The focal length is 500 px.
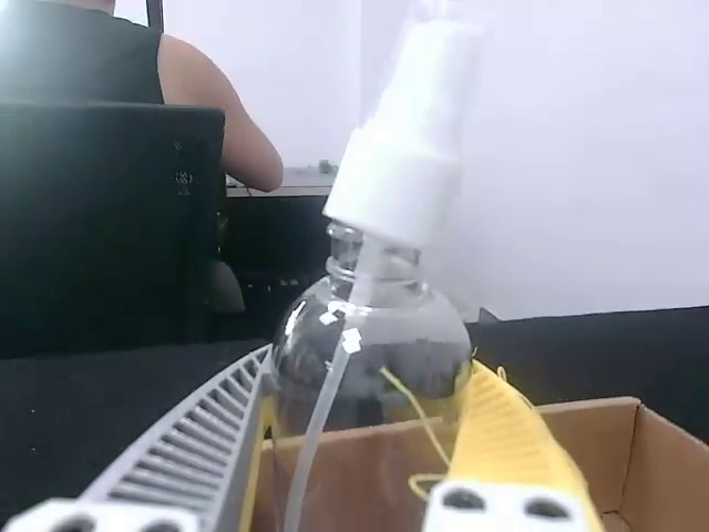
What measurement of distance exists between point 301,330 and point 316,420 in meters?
0.019

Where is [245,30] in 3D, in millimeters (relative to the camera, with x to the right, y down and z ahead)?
(-362, -855, 1898)

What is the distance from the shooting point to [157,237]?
0.607m

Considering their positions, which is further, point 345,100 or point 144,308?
point 345,100

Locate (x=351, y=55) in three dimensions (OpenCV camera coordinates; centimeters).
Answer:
(3.5, -72.7, 181.5)

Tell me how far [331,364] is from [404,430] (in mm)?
20

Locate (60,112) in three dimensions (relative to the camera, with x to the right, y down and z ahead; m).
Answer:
(-0.285, -0.148, 0.513)

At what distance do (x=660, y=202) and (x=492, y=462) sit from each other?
0.915 meters

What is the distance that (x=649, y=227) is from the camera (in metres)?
0.869

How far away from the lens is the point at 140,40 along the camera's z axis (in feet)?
2.340

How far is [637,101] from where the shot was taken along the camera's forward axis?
0.873 meters

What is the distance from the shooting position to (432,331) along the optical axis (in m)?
0.105

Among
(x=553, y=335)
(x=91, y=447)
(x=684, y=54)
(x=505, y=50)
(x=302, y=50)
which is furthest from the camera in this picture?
(x=302, y=50)

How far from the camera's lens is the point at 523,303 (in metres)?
1.230

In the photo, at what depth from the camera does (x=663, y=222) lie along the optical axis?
2.768 feet

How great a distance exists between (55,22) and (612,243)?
38.46 inches

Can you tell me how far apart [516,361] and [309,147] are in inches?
65.23

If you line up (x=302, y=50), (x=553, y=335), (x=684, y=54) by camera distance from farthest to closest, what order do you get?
(x=302, y=50) > (x=684, y=54) > (x=553, y=335)

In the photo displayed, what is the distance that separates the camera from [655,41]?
83.0 centimetres

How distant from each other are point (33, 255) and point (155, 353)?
0.964ft

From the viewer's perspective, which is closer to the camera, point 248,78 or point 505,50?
point 505,50

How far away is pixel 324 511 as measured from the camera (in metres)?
0.107

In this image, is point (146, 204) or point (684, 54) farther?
point (684, 54)
